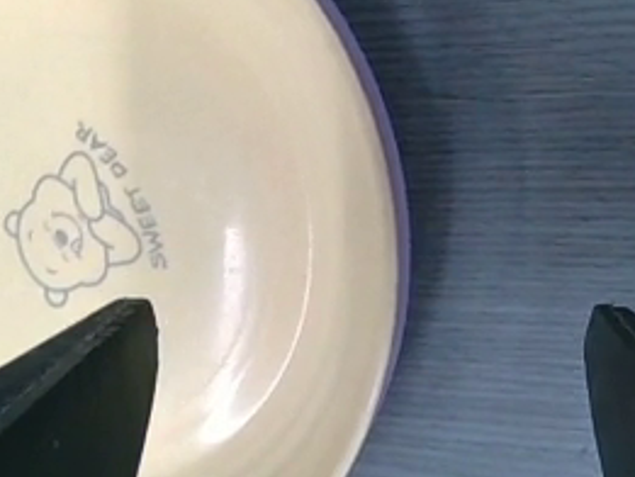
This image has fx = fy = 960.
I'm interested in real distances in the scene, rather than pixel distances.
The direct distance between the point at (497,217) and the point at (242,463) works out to 90 millimetres.
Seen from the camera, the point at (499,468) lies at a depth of 242 millimetres.
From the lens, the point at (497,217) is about 230 millimetres away.
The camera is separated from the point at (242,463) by 247 millimetres.
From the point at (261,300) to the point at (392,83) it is 63 millimetres.
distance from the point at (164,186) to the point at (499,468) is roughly 112 millimetres
